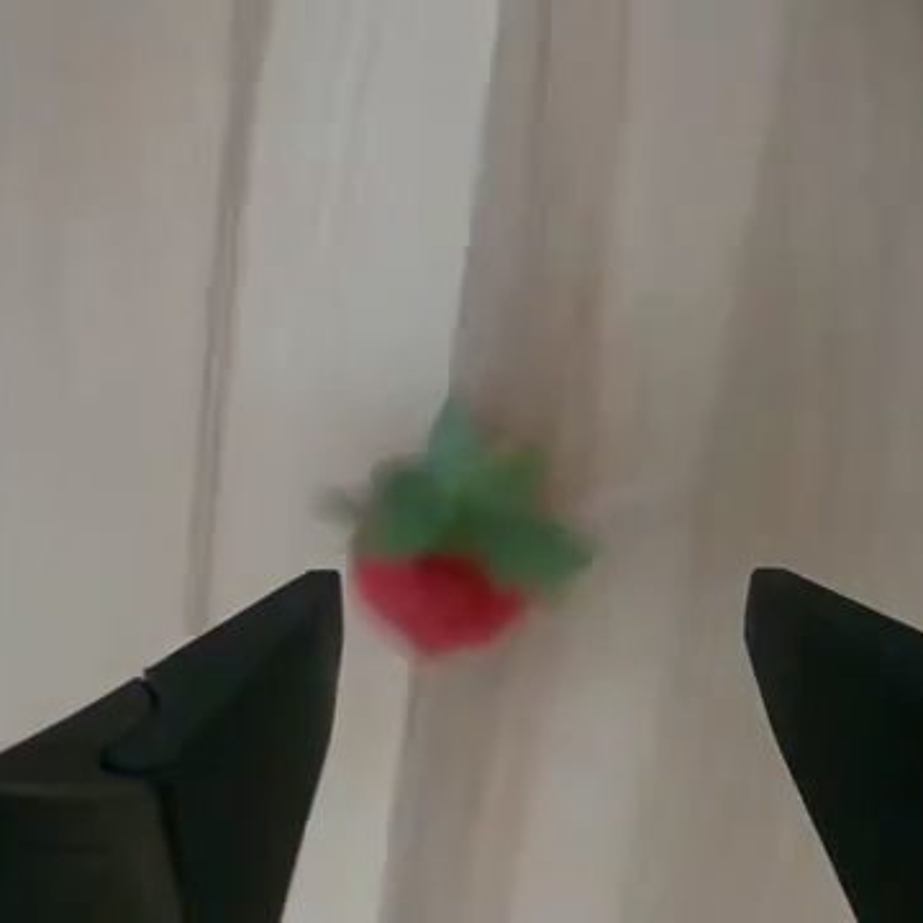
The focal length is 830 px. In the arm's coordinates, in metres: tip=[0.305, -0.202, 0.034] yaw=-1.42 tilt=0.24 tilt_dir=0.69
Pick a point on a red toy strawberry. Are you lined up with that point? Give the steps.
Red toy strawberry: pixel (465, 552)
Spot straight below the gripper: (561, 542)
Gap right in the picture ≈ -0.016 m
Gap up in the picture ≈ -0.002 m
Picture right, in the arm's axes = (cos(yaw), sin(yaw)) = (cos(-1.42), sin(-1.42)) = (0.150, -0.989)
Picture up, in the arm's axes = (-sin(yaw), cos(yaw)) = (0.989, 0.150)
Move = gap right × picture right + gap up × picture up = -0.016 × (0.150, -0.989) + (-0.002) × (0.989, 0.150) = (-0.004, 0.016) m
Goal = tip + move = (0.305, -0.202) + (-0.004, 0.016) = (0.301, -0.186) m
Distance to move = √((-0.004)² + 0.016²) = 0.016 m
Lined up (within 0.02 m)? 0.016 < 0.02, so yes
